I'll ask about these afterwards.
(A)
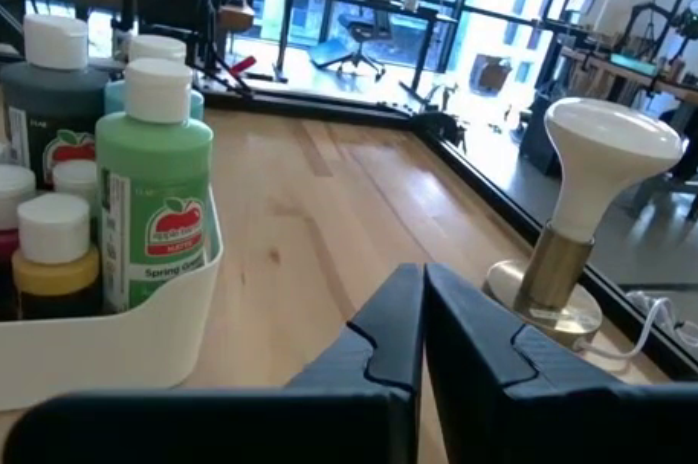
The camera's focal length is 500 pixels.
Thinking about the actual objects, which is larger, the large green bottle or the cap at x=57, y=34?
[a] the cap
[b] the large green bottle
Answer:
b
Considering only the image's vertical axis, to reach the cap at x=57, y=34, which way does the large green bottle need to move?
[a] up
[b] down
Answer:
a
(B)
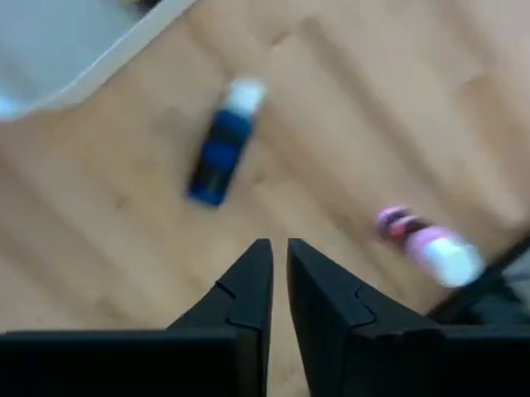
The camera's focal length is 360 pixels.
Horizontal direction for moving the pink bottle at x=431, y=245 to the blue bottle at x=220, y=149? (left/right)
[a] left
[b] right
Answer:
a
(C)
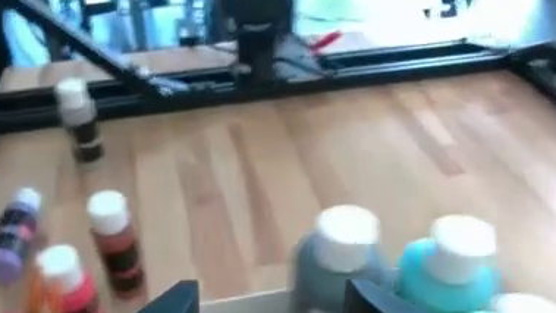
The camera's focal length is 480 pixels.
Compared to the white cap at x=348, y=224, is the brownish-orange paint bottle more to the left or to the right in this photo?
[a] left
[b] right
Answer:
a
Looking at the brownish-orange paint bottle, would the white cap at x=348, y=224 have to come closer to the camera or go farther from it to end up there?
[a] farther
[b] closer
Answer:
a
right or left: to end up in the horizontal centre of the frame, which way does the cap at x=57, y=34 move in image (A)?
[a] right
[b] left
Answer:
a
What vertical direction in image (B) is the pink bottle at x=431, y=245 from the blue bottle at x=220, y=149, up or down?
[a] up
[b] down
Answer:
b
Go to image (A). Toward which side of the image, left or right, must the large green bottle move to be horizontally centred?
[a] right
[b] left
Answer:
a
